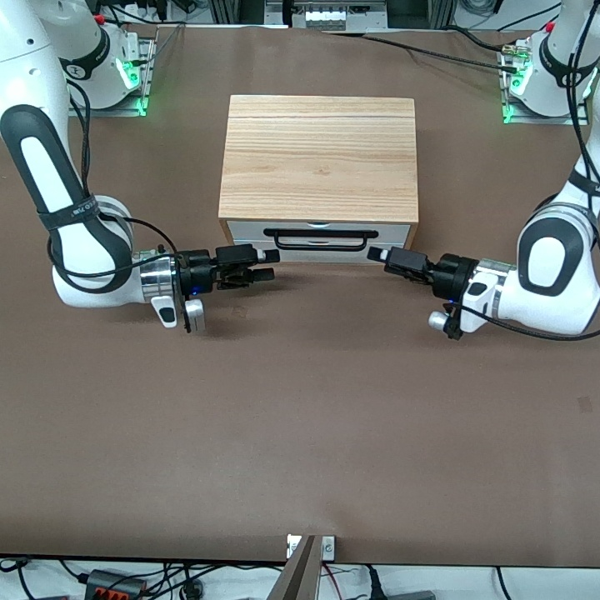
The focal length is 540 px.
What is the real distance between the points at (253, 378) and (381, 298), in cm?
30.5
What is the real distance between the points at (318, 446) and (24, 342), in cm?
62.3
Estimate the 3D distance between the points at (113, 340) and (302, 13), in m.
1.718
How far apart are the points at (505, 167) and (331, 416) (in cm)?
67.2
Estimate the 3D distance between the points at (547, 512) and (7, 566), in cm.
96.2
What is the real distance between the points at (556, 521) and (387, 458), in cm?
31.9
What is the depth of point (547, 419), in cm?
103.6
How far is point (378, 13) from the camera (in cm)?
222.0
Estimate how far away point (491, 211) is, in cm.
118.4
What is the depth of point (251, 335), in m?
1.096
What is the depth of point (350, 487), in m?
0.999
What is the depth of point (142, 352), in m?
1.084
